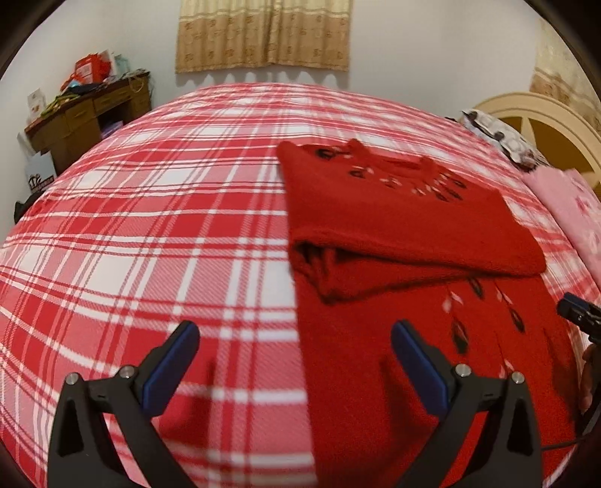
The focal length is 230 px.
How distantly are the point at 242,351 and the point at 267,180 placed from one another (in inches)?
7.96

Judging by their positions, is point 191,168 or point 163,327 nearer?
point 163,327

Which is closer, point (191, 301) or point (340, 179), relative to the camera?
point (191, 301)

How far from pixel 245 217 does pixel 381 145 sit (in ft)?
1.070

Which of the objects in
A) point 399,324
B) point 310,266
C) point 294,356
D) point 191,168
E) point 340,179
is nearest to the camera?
point 399,324

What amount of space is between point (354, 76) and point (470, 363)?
2205mm

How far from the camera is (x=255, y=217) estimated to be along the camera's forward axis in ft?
0.722

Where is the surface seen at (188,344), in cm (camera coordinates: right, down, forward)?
(-4.9, 4.1, 9.4)

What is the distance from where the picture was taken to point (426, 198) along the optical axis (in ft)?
0.865

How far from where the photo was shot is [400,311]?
0.495ft

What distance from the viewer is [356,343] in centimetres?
13.5

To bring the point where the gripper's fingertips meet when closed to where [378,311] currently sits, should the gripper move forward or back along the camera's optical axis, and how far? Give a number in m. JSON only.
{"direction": "forward", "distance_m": 0.020}

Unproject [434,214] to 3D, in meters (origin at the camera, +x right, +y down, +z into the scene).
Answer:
(0.160, -0.047, 0.224)

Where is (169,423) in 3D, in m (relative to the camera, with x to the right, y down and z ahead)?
(-0.074, 0.099, 0.095)

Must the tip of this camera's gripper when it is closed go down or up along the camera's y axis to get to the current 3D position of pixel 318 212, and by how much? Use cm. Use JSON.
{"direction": "up", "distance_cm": 7.0}

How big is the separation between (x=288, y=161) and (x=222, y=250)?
123mm

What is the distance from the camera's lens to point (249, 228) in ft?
0.685

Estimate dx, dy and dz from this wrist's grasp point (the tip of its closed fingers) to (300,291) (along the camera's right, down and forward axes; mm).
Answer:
(5, -10, 29)

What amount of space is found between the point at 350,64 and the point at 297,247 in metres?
2.133

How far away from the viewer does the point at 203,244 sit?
19.1 centimetres

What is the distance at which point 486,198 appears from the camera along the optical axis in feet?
0.960

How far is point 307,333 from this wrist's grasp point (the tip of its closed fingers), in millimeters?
19

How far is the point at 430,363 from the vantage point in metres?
0.070

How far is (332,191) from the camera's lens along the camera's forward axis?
212mm

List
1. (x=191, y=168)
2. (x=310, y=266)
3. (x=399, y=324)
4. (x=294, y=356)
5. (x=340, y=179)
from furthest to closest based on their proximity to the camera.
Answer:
(x=191, y=168) → (x=340, y=179) → (x=310, y=266) → (x=294, y=356) → (x=399, y=324)

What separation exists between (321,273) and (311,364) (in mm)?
64
